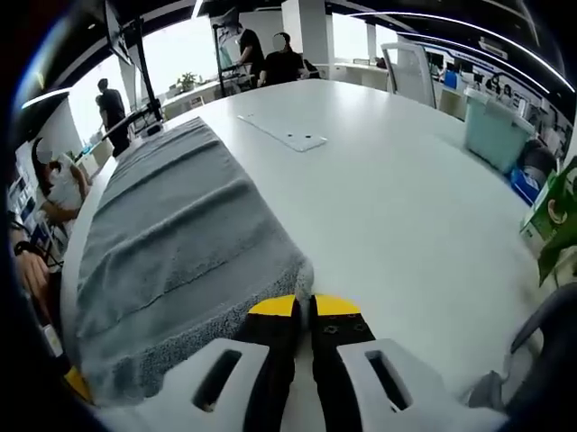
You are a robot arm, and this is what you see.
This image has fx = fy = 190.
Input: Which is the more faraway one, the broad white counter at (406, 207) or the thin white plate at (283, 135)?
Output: The thin white plate is further.
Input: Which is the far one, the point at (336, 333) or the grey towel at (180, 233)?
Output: The grey towel at (180, 233) is more distant.
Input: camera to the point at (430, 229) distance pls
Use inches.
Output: About 6.3 in.
